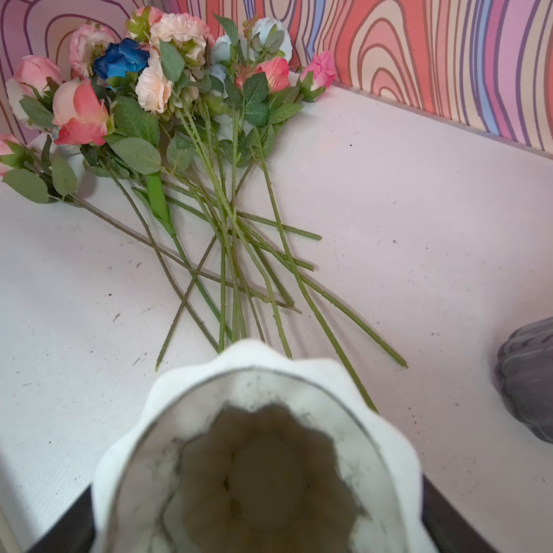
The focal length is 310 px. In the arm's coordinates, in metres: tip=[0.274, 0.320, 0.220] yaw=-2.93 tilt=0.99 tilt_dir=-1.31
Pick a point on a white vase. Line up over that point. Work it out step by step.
White vase: pixel (189, 479)
Spot straight below the gripper: (267, 461)
Gap right in the picture ~ -0.013 m
Gap up in the picture ~ -0.005 m
Picture right, in the arm's axes = (cos(yaw), sin(yaw)) = (cos(-2.93), sin(-2.93)) = (-0.978, -0.210)
Picture up, in the arm's axes = (-sin(yaw), cos(yaw)) = (0.210, -0.978)
Move = gap right * picture right + gap up * picture up = -0.013 * (-0.978, -0.210) + (-0.005) * (0.210, -0.978) = (0.012, 0.008) m
New position = tip + move = (0.274, 0.320) + (0.012, 0.008) = (0.286, 0.328) m
Length of the move = sqrt(0.012**2 + 0.008**2) = 0.014 m
Lined up to begin with (within 0.02 m)? 0.014 < 0.02, so yes
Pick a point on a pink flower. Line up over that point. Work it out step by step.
Pink flower: pixel (79, 110)
Spot straight below the gripper: (267, 461)
Gap right in the picture ~ -0.211 m
Gap up in the picture ~ 0.344 m
Picture right, in the arm's axes = (cos(yaw), sin(yaw)) = (cos(-2.93), sin(-2.93)) = (-0.978, -0.210)
Picture up, in the arm's axes = (-sin(yaw), cos(yaw)) = (0.210, -0.978)
Move = gap right * picture right + gap up * picture up = -0.211 * (-0.978, -0.210) + 0.344 * (0.210, -0.978) = (0.279, -0.292) m
New position = tip + move = (0.274, 0.320) + (0.279, -0.292) = (0.553, 0.028) m
Length of the move = sqrt(0.279**2 + (-0.292)**2) = 0.404 m
Lined up to begin with (within 0.02 m)? 0.404 >= 0.02, so no
